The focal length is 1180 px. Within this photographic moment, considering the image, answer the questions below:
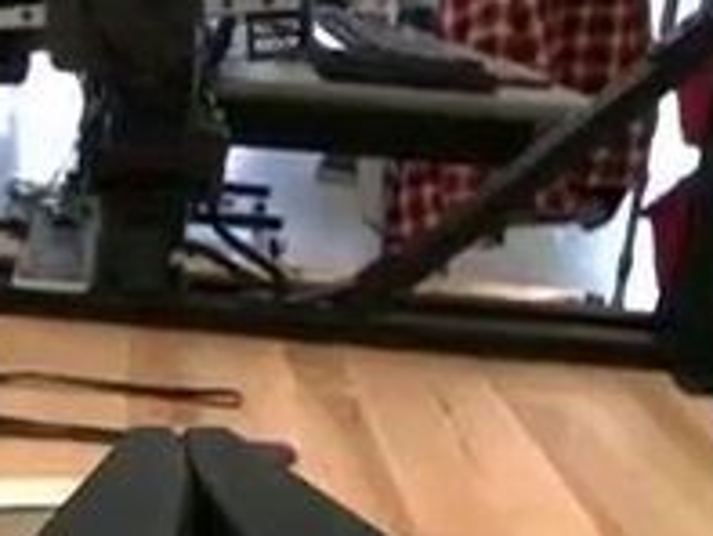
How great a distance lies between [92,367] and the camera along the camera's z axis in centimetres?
68.3

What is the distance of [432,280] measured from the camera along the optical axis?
2.839 feet

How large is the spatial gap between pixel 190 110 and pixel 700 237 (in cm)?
33.5

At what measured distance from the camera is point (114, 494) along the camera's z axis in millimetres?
86

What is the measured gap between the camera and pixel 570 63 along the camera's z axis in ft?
9.114

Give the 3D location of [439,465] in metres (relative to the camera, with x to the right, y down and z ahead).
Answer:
(0.039, 0.100, 0.621)

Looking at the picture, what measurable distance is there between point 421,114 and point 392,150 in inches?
1.63

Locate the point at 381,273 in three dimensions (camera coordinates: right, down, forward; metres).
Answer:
(0.013, 0.004, 0.812)

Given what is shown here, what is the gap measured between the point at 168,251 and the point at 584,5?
2.202 metres

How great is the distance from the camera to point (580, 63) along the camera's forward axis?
279.5 cm

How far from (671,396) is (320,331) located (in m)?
0.215

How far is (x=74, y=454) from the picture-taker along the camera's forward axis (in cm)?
56.3

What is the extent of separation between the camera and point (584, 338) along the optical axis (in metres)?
0.819

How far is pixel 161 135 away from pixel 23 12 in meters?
0.152

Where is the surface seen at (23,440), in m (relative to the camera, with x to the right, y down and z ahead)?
(-0.166, 0.086, 0.568)

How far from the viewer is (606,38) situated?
2.834m

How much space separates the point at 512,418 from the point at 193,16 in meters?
0.293

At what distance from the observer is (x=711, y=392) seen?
794 millimetres

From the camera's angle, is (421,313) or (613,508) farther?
(421,313)
